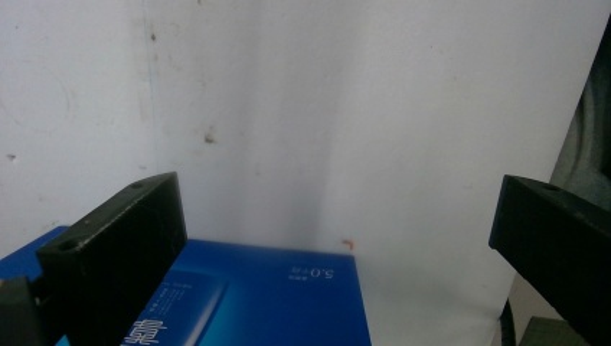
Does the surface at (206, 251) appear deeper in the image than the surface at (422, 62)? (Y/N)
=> Y
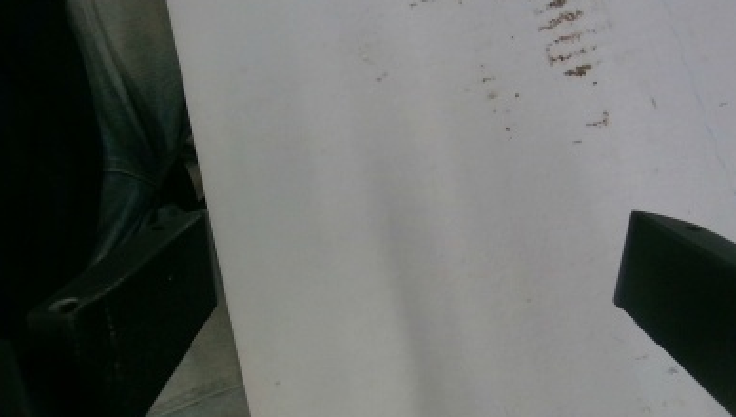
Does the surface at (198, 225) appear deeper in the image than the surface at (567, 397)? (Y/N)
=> N
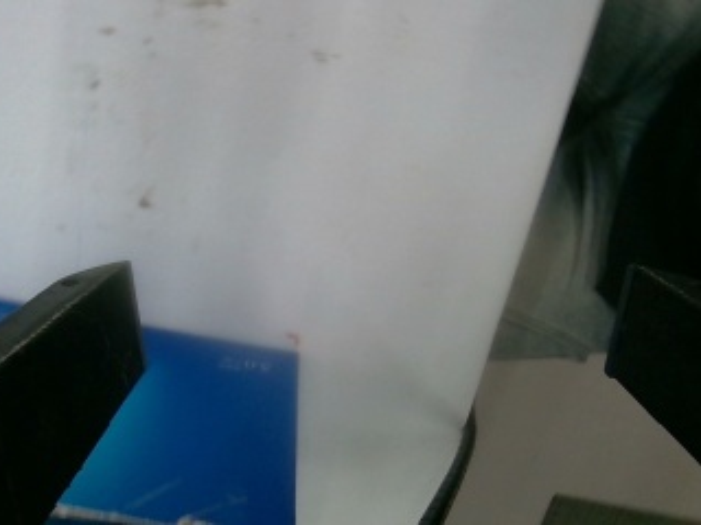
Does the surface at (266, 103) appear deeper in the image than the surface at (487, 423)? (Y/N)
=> N
